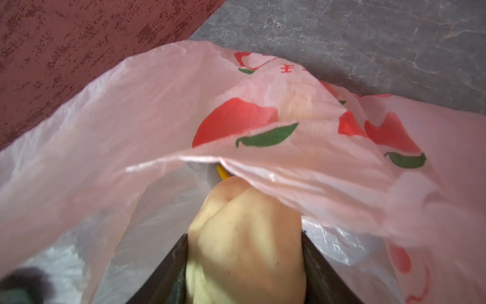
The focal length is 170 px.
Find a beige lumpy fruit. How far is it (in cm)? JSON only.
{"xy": [245, 260], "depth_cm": 7.2}
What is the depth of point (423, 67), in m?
0.237
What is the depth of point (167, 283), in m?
0.069
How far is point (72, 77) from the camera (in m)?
0.362
